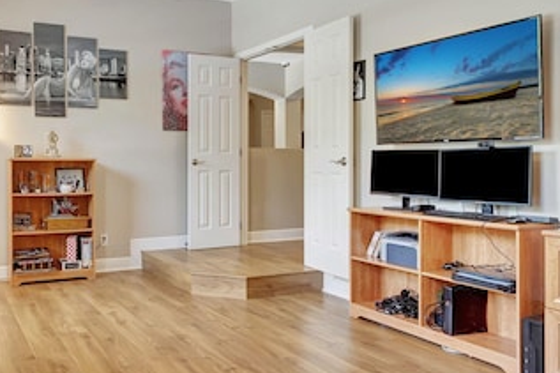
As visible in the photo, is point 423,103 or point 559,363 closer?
point 559,363

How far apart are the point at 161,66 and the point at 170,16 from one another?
56 centimetres

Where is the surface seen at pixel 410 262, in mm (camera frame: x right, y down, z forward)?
(806, 487, 3689)

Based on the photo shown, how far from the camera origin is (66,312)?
3.76 metres

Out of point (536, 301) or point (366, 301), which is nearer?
point (536, 301)

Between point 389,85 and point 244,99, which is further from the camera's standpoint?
point 244,99

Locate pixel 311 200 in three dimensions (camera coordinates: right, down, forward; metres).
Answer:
(0.24, 0.12, 4.75)

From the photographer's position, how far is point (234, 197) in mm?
5825

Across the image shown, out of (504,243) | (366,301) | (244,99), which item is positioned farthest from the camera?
(244,99)

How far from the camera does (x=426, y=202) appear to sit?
12.9 ft

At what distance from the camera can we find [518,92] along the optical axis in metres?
3.26

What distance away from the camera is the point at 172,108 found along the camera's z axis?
557cm

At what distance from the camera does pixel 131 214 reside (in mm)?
5352

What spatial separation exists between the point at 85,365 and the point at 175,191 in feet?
9.80

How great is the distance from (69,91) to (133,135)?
0.80 meters

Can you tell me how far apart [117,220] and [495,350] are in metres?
3.54

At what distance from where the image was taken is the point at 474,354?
129 inches

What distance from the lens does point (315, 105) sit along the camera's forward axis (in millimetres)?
4688

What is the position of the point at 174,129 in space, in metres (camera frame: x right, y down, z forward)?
(-1.16, -0.61, 5.60)

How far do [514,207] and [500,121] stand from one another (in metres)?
0.51

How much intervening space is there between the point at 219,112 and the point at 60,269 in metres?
2.35

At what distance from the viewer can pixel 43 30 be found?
475 cm

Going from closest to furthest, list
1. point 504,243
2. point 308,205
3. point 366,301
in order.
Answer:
point 504,243 < point 366,301 < point 308,205
